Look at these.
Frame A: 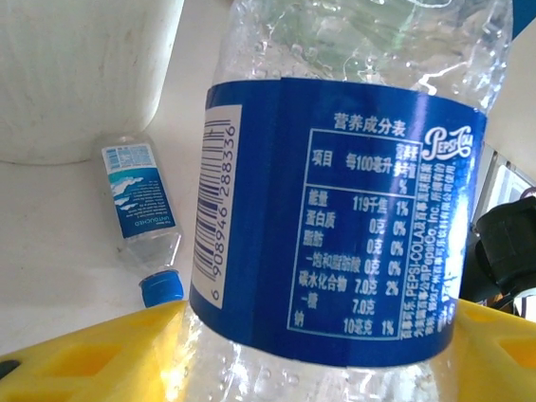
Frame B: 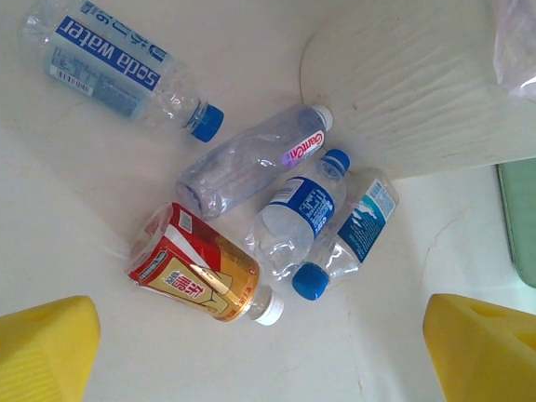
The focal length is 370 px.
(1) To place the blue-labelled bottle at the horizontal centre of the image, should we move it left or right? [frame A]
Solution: Left.
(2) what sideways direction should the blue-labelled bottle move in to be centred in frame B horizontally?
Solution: Right.
